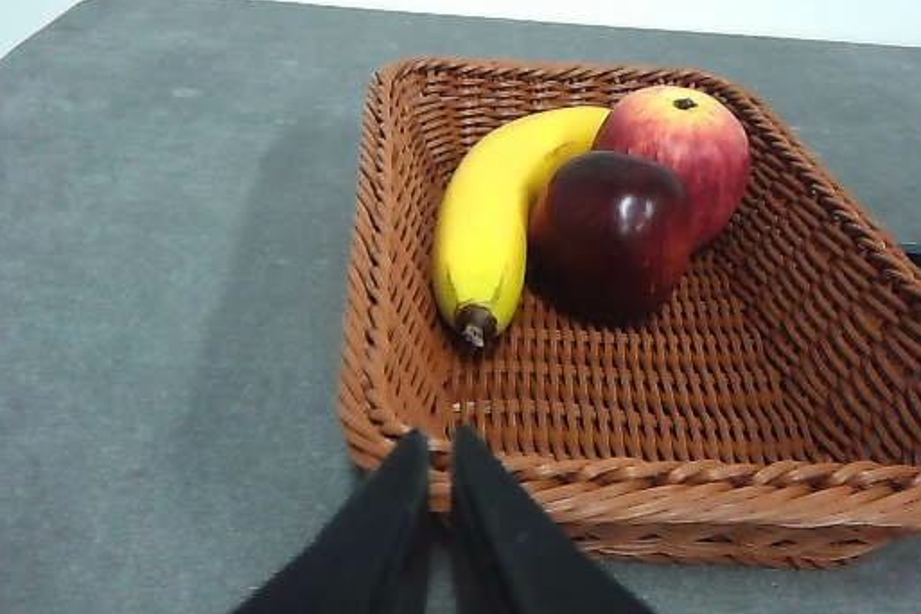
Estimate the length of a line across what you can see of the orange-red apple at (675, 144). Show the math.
True span ≈ 6.9 cm
Opposite edges: (630, 93), (734, 210)
Span in pixels = sqrt((734 - 630)^2 + (210 - 93)^2) = 157 px
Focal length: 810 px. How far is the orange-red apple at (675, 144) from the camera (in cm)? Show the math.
Depth = focal length * true span / span in pixels = 810 * 6.9 / 157 = 35.6 cm
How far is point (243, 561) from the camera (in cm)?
24.0
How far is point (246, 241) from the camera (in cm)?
38.4
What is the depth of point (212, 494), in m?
0.259
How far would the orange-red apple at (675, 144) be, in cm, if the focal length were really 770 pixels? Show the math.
Depth = focal length * true span / span in pixels = 770 * 6.9 / 157 = 33.8 cm
